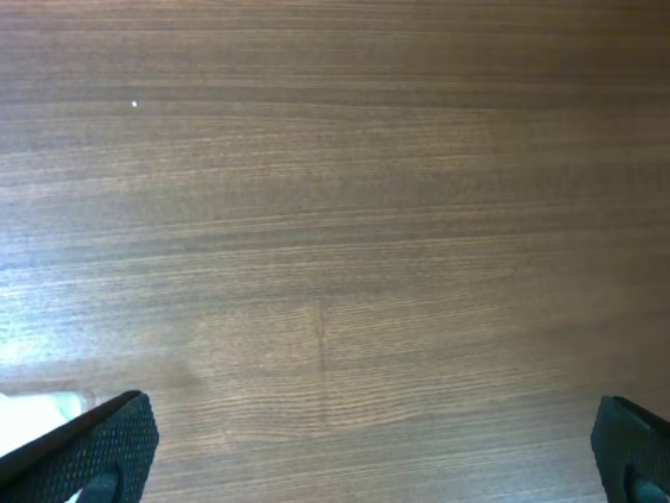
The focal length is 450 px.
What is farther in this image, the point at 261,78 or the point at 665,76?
the point at 665,76

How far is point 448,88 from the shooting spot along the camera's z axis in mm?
406

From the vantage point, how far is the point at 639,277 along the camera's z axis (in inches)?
15.08

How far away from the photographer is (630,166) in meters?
0.402

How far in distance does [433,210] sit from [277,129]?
0.150 meters

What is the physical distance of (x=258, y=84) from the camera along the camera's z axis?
396 mm

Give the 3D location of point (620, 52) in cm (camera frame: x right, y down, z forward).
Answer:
(28.5, -19.9, 42.5)

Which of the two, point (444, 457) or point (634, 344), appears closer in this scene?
point (444, 457)

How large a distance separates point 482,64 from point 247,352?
0.330 metres

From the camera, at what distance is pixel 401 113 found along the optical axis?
0.399 meters

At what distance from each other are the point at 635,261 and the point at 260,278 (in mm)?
331

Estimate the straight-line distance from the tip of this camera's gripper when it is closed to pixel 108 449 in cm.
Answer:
4.9

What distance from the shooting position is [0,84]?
384 mm

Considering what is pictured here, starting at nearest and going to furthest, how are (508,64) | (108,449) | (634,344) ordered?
1. (108,449)
2. (634,344)
3. (508,64)

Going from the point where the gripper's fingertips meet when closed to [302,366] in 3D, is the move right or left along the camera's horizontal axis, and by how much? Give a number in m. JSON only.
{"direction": "left", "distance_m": 0.033}

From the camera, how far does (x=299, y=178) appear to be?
38.3cm

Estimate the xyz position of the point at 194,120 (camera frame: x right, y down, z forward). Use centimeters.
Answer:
(-11.6, -10.9, 38.7)

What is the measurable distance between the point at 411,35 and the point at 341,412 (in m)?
0.337

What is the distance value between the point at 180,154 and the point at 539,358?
342mm

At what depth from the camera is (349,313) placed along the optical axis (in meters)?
0.365

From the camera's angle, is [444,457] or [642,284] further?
[642,284]

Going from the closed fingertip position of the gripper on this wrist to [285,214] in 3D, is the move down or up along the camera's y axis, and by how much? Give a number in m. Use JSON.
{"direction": "up", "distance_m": 0.065}

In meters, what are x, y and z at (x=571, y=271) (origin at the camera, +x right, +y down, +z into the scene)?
(0.208, 0.018, 0.381)

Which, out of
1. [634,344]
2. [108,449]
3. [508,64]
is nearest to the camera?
[108,449]

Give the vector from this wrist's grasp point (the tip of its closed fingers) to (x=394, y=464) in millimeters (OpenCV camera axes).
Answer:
(38, 129, 250)

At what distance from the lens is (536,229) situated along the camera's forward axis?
1.266ft

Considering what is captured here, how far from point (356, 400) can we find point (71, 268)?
23.9cm
